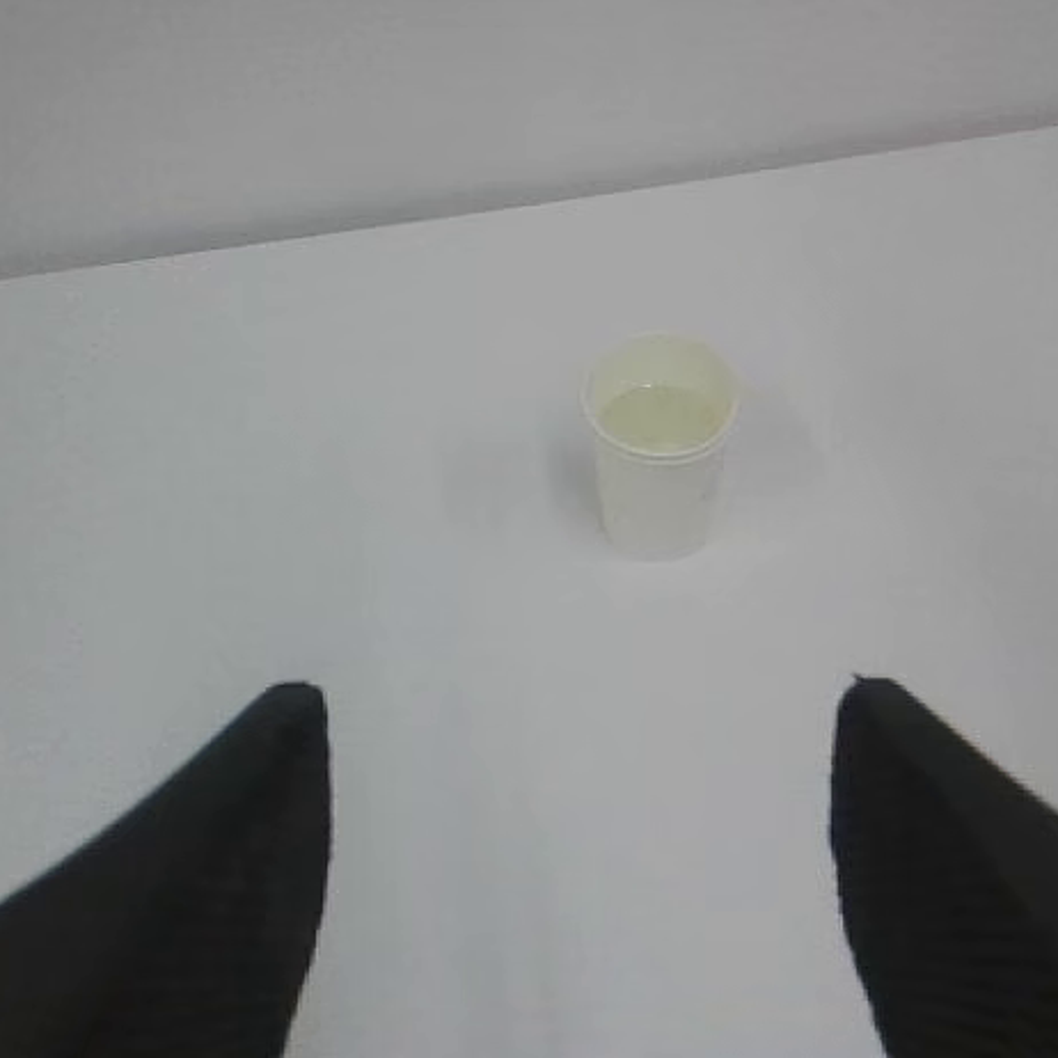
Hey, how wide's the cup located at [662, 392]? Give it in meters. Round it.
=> Approximately 0.05 meters
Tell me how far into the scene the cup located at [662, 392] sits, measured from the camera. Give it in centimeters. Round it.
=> Approximately 51 centimeters
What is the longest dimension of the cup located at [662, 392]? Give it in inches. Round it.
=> Approximately 4 inches
